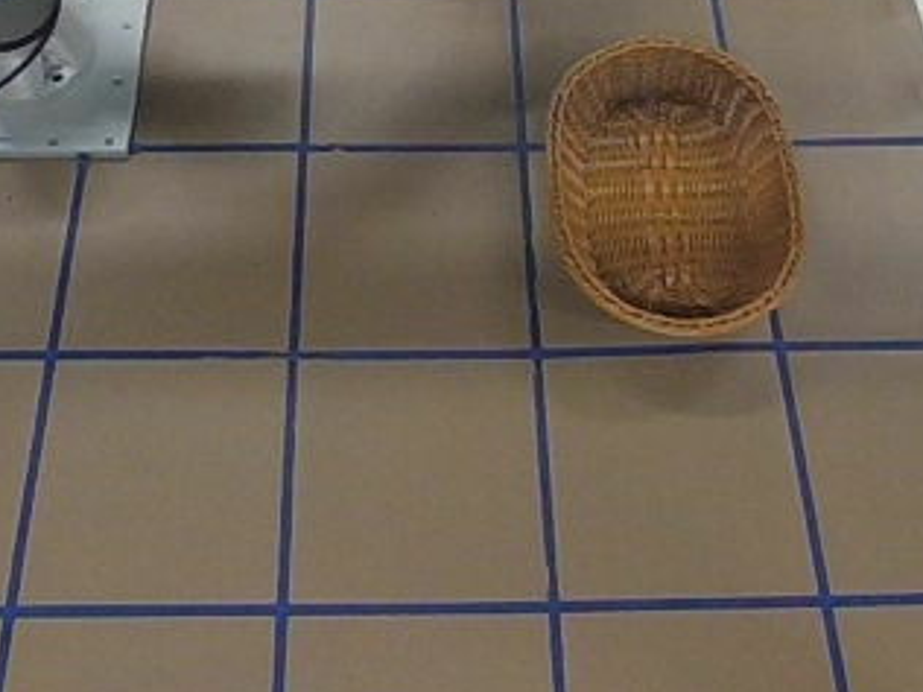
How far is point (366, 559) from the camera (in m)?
0.967
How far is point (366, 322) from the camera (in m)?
1.081
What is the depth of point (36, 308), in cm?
108.8
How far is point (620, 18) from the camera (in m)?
1.266
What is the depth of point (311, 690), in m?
0.913
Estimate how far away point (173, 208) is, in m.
1.148
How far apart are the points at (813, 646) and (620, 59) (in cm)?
60.0
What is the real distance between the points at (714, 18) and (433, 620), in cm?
74.3
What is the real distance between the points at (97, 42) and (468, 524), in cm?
66.4
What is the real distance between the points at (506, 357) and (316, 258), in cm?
22.1
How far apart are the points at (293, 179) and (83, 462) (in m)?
0.357
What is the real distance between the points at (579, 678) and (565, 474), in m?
0.175
